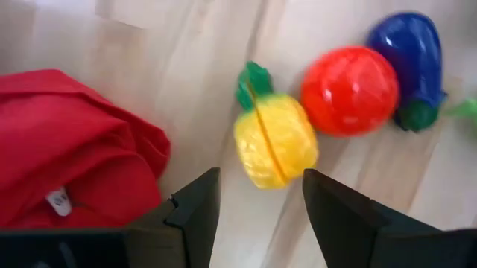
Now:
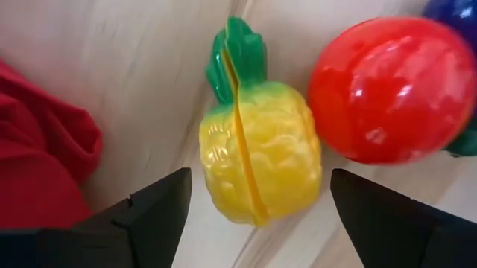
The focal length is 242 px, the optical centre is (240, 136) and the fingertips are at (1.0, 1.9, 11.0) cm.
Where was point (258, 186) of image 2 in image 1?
[278, 159]
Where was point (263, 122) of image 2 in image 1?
[275, 118]
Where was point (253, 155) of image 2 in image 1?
[272, 140]
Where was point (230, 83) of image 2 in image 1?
[251, 97]
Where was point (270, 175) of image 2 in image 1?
[286, 151]
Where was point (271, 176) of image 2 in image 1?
[286, 152]
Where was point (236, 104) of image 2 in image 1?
[257, 109]
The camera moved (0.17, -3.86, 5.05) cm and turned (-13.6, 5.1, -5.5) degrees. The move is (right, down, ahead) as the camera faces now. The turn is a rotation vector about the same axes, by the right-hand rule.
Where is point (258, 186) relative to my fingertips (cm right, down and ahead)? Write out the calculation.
Match in image 1: (278, 159)
Lens distortion: small
Corrected for the turn = (278, 159) rotated by (13.6, -5.1, 5.5) degrees = (257, 104)
Parallax in y = 104 - 186 = -82 px
Pixels from centre = 104 - 136 = -32 px
Depth = (focal length * move down - pixels from centre * move ahead) / parallax = (242 * (-3.86) - (-32) * 5.05) / (-82) = (-934.12 - (-161.6)) / (-82) = -772.52 / (-82) = 9.4 cm
Right of the camera = (x - centre x) * depth / focal length = (258 - 240) * 9.4 / 242 = 0.7 cm
Down from the camera = (y - centre y) * depth / focal length = (186 - 136) * 9.4 / 242 = 1.9 cm
From the fingertips = (right, down, depth) - fingertips = (0.7, 1.9, 9.4) - (1.0, 1.9, 11.0) = (-0.3, 0.0, -1.6) cm
If I closed now, would that point be between the fingertips? yes
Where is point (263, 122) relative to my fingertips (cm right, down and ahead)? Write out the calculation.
Match in image 1: (275, 118)
Lens distortion: small
Corrected for the turn = (275, 118) rotated by (13.6, -5.1, 5.5) degrees = (259, 61)
Parallax in y = 61 - 122 = -61 px
Pixels from centre = 61 - 136 = -75 px
Depth = (focal length * move down - pixels from centre * move ahead) / parallax = (242 * (-3.86) - (-75) * 5.05) / (-61) = (-934.12 - (-378.75)) / (-61) = -555.37 / (-61) = 9.1 cm
Right of the camera = (x - centre x) * depth / focal length = (263 - 240) * 9.1 / 242 = 0.9 cm
Down from the camera = (y - centre y) * depth / focal length = (122 - 136) * 9.1 / 242 = -0.5 cm
From the fingertips = (right, down, depth) - fingertips = (0.9, -0.5, 9.1) - (1.0, 1.9, 11.0) = (-0.1, -2.4, -1.9) cm
If I closed now, would that point be between the fingertips? no
